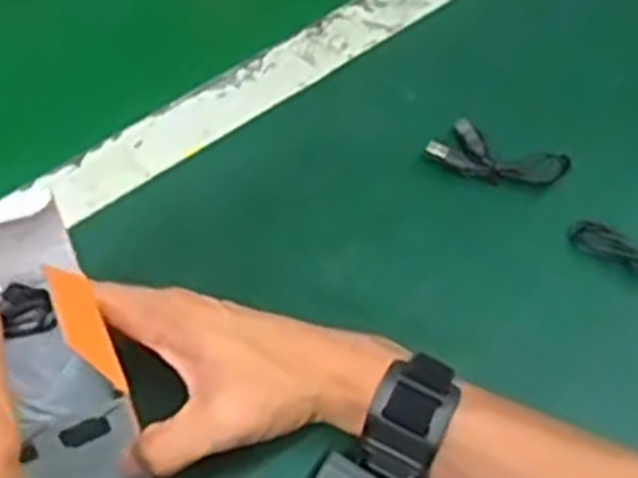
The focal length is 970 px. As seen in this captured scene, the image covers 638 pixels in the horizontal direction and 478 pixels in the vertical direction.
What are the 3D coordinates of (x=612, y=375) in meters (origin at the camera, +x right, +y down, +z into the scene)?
(0.160, 0.075, 0.531)

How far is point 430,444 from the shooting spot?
1.443ft

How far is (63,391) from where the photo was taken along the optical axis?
0.39 m

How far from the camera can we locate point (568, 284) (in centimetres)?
54.6

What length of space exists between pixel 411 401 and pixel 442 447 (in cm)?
2.5

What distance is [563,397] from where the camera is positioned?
532 mm

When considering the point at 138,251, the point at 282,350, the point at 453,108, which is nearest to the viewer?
the point at 282,350

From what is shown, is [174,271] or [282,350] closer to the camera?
[282,350]

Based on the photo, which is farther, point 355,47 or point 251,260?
point 355,47

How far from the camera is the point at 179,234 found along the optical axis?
531mm

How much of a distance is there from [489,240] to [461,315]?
4.7 centimetres

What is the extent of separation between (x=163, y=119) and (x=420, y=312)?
19.4cm

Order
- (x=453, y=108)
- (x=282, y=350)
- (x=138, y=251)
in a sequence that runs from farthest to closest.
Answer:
(x=453, y=108) > (x=138, y=251) > (x=282, y=350)

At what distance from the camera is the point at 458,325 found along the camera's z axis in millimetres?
543

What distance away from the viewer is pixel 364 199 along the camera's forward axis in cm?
55.5

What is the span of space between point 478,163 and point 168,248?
0.19 meters

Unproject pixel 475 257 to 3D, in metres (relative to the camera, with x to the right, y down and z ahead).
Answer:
(0.089, 0.011, 0.552)

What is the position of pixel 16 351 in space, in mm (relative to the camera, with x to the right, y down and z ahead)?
(-125, 47, 399)

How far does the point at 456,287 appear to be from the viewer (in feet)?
1.79

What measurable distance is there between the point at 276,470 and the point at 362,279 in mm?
125

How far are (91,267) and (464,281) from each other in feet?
0.68

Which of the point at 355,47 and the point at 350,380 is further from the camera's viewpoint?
the point at 355,47

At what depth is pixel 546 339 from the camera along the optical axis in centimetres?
53.9
